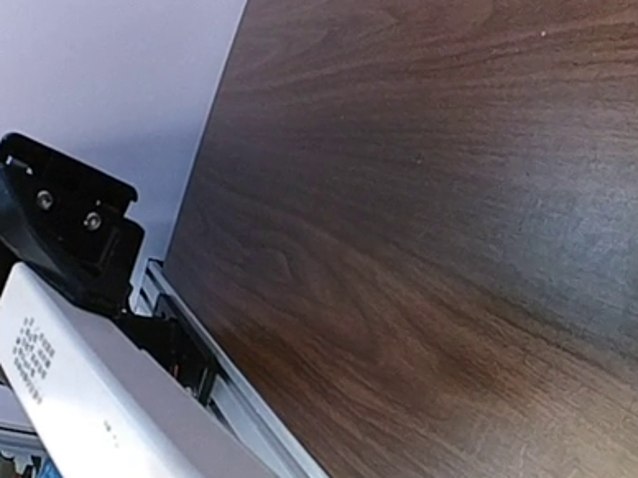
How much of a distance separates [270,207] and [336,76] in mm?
115

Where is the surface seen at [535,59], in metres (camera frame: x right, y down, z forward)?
(0.101, -0.083, 0.237)

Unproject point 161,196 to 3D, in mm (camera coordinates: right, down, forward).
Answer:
(-197, -55, 684)

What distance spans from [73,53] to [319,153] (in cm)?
40.1

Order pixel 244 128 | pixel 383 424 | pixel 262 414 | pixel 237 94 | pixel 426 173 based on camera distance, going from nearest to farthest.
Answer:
pixel 383 424 < pixel 426 173 < pixel 262 414 < pixel 244 128 < pixel 237 94

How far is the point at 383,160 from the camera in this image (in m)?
0.325

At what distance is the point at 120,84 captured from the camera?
63.9 centimetres

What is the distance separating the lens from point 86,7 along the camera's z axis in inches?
23.72

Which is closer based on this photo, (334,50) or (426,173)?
(426,173)

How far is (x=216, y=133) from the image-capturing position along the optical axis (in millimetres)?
610

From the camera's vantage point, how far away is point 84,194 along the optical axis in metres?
0.211

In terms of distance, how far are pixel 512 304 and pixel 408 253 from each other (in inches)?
2.96

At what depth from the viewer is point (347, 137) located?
14.36 inches

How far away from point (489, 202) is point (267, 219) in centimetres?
22.8

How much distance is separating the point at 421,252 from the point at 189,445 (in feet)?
0.660

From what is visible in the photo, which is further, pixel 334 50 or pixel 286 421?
pixel 334 50

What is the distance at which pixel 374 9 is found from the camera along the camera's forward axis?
375 mm

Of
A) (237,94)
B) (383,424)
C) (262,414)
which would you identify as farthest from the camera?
(237,94)

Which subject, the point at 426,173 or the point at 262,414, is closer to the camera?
the point at 426,173

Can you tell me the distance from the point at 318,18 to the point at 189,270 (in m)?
0.289

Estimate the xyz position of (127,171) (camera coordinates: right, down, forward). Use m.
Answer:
(-0.237, -0.085, 0.663)

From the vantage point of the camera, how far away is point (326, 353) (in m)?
0.326

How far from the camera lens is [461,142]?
27.2cm
